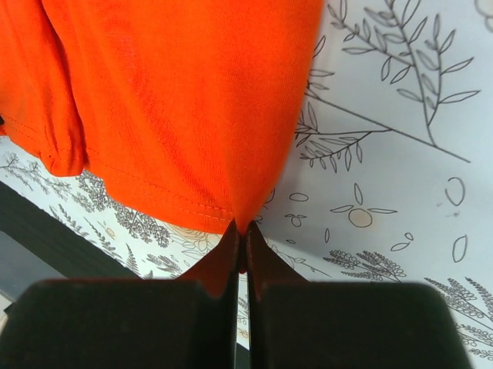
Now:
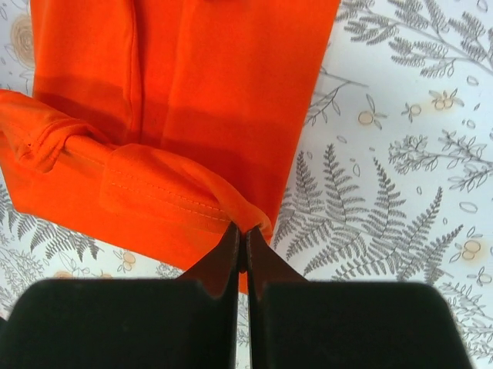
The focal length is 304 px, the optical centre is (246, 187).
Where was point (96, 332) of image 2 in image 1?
on the gripper
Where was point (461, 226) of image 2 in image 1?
out of view
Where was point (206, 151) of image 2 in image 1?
out of view
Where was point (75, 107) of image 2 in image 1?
out of view
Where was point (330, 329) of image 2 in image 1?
on the gripper
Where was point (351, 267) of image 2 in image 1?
out of view
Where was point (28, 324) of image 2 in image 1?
on the gripper
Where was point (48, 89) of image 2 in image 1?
out of view
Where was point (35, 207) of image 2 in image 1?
out of view
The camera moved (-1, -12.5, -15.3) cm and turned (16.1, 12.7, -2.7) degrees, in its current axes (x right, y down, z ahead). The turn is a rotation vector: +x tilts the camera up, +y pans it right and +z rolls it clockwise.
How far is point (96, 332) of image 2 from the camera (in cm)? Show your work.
In image 1: it moves with the camera, so can't triangulate
Estimated depth ≈ 3.0 cm
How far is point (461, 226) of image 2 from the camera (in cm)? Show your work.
In image 1: out of view, so can't triangulate
Estimated depth ≈ 18.8 cm
